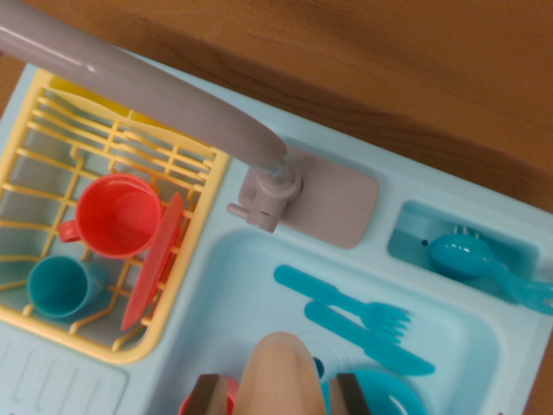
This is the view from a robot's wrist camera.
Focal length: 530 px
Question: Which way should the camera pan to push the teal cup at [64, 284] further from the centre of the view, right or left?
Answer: right

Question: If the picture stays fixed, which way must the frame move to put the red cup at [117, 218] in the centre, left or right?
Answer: left

